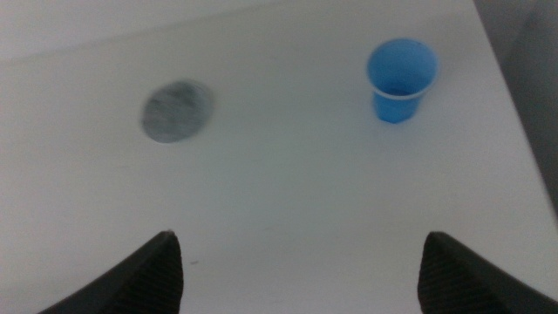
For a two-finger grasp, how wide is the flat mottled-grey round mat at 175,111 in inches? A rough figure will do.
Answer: 4
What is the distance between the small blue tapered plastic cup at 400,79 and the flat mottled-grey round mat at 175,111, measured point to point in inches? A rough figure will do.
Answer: 11
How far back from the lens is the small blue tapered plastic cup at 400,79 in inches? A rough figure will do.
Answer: 17
